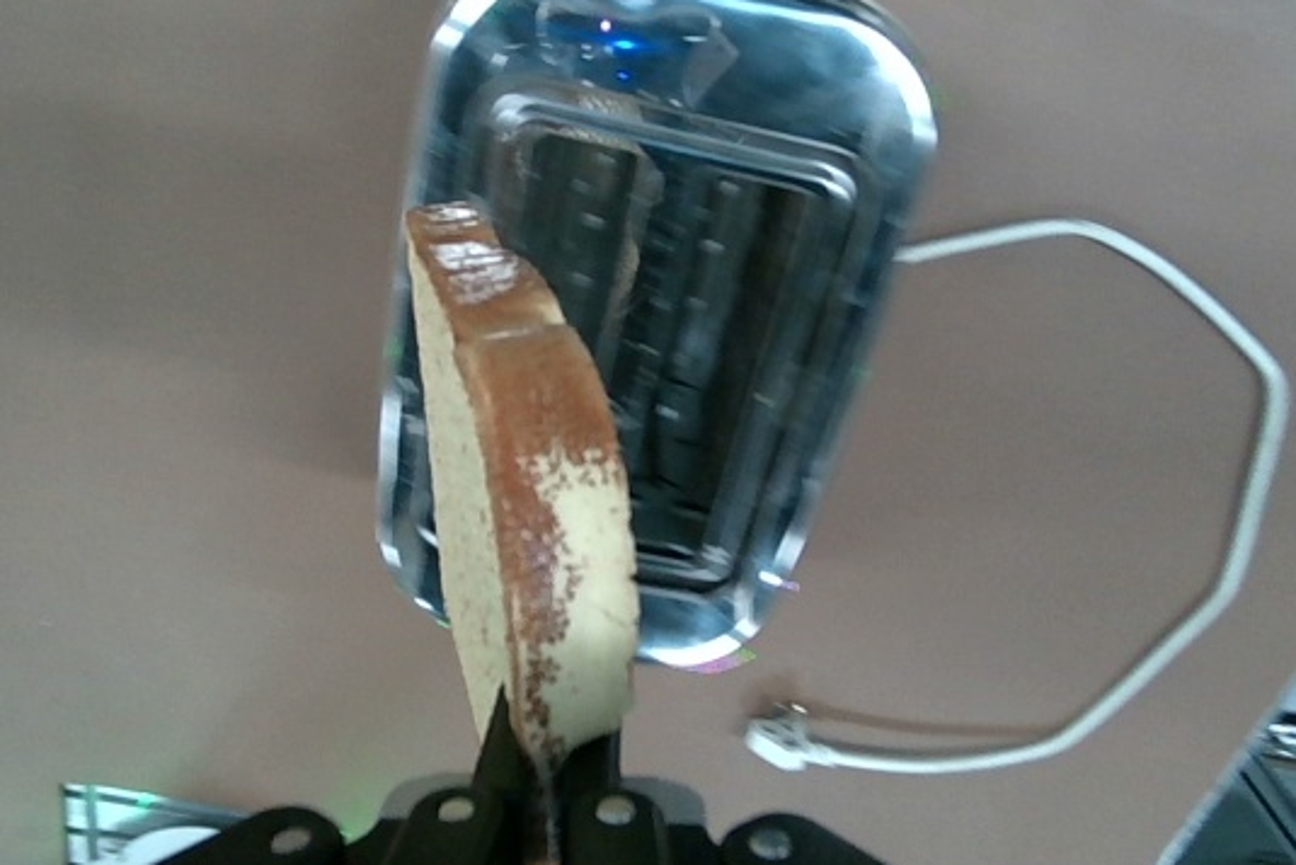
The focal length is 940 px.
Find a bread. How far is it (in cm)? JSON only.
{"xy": [531, 502], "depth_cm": 12.2}
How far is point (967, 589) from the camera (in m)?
0.563
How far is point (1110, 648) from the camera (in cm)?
58.1
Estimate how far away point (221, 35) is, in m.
0.430
